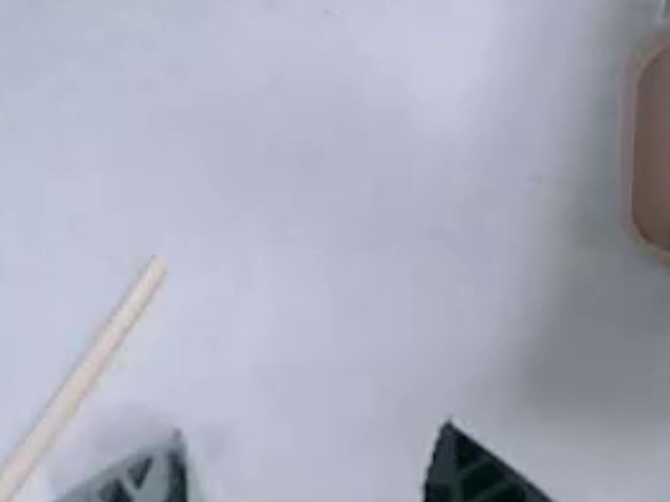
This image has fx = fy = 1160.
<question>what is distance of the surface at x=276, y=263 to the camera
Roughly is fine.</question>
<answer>Approximately 28 centimetres</answer>
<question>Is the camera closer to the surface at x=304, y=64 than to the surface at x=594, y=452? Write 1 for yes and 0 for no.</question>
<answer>0</answer>
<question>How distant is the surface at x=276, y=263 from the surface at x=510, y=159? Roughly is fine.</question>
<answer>Approximately 6 centimetres</answer>
